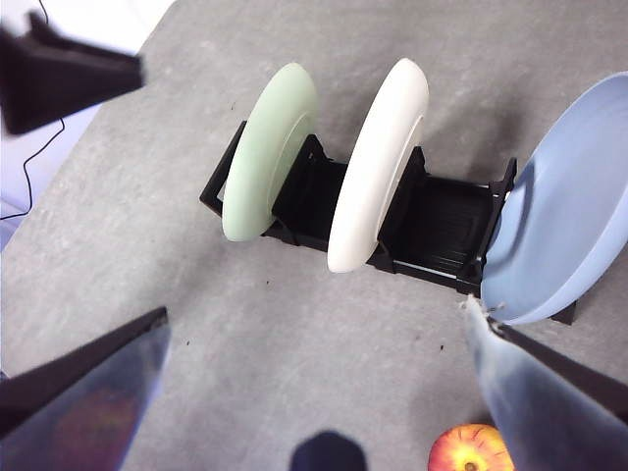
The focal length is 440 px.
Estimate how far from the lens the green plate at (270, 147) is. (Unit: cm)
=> 39.9 cm
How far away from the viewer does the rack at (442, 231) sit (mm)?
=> 460 mm
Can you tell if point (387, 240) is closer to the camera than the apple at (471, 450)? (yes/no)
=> No
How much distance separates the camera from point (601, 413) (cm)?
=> 7.9 cm
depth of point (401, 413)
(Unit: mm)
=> 405 mm
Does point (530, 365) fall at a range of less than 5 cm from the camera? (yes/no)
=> No
